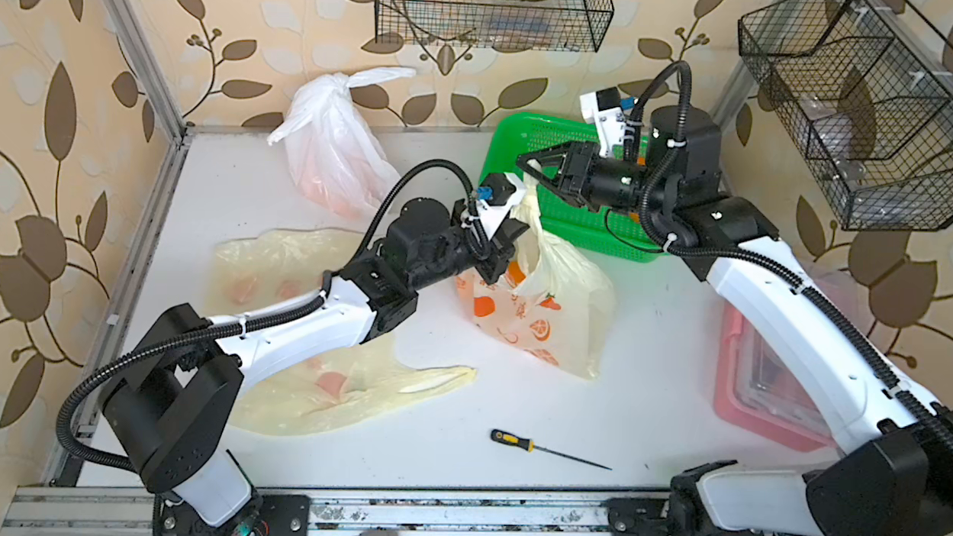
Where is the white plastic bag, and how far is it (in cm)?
(340, 165), 100.2 cm
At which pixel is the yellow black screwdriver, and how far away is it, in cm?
(509, 438), 82.1 cm
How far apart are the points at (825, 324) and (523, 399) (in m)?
0.490
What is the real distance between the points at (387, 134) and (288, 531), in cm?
76.0
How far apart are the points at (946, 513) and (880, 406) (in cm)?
9.8
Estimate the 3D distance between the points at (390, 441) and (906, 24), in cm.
94.2
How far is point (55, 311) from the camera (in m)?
0.861
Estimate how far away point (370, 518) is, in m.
0.766
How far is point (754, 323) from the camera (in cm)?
51.3
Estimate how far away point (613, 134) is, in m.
0.678
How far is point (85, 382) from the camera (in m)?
0.414
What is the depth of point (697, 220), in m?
0.548
